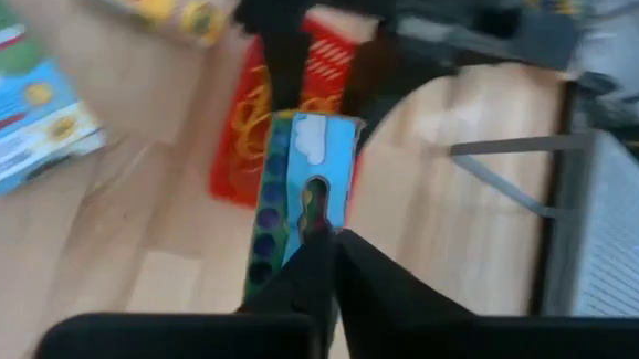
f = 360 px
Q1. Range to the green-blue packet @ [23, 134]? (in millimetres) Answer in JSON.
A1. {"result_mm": 199}

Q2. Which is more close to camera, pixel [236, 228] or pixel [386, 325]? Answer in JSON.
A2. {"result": "pixel [386, 325]"}

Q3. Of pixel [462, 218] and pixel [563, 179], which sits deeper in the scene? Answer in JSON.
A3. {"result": "pixel [563, 179]"}

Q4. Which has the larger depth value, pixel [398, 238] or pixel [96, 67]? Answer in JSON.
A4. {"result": "pixel [398, 238]"}

